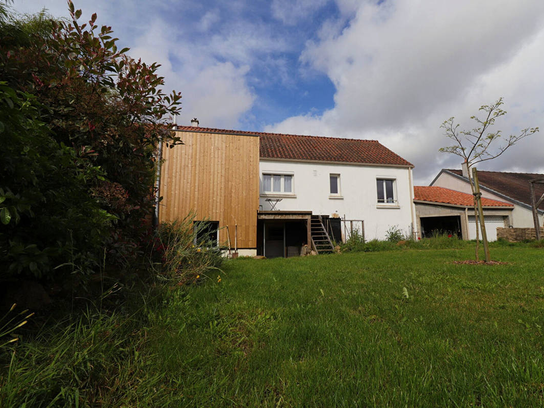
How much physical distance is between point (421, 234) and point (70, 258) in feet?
55.3

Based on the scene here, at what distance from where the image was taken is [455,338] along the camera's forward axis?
7.15ft

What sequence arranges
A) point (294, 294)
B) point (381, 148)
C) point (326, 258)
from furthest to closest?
point (381, 148), point (326, 258), point (294, 294)

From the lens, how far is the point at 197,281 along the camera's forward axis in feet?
13.2

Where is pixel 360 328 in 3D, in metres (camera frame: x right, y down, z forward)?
(0.80, 1.13, 2.41)

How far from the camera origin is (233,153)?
38.4 ft

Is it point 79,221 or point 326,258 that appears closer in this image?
point 79,221

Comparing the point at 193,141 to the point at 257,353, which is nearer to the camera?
the point at 257,353

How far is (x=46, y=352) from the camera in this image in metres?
1.56

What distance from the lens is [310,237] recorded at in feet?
40.1

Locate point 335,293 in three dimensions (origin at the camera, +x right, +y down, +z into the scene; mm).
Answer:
(898, 1259, 3736)

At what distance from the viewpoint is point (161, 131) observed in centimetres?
315

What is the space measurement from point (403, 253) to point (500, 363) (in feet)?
29.3

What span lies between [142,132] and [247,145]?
905cm

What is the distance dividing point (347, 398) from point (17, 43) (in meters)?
5.00

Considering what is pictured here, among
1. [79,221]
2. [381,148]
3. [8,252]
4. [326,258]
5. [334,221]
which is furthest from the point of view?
[381,148]

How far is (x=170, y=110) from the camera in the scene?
3.22m

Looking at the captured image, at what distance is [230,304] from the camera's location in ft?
9.93

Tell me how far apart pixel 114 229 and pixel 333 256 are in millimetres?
8282

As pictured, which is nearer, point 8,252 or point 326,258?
point 8,252

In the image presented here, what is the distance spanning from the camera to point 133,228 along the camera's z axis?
3050 mm

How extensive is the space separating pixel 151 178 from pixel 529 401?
3.87m

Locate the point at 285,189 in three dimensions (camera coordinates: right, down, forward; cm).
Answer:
(72, -77, 1441)
